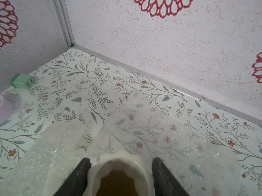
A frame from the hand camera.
How far must the fingertips go to be at the green cube at [22, 81]?

16.2 inches.

